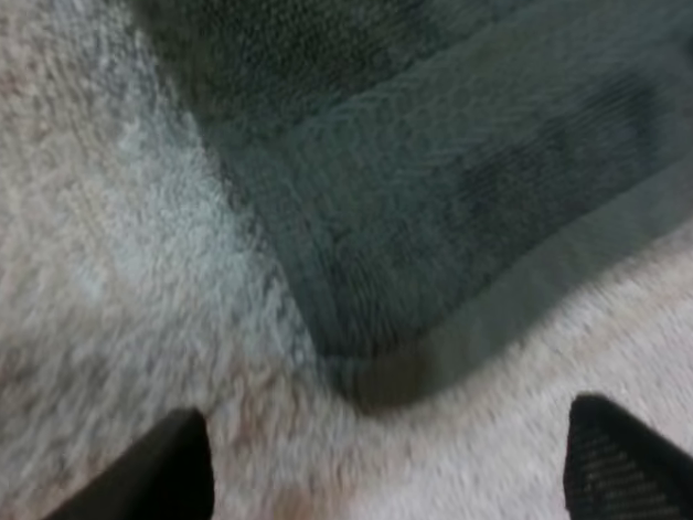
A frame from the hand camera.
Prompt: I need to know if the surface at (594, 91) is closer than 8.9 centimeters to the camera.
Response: No.

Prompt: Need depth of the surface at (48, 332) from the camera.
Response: 12.7 centimeters.

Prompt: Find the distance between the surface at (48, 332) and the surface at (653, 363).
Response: 15.7 centimeters.

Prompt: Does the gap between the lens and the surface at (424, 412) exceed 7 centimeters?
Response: Yes.

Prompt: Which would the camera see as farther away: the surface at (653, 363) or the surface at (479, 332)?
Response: The surface at (653, 363).

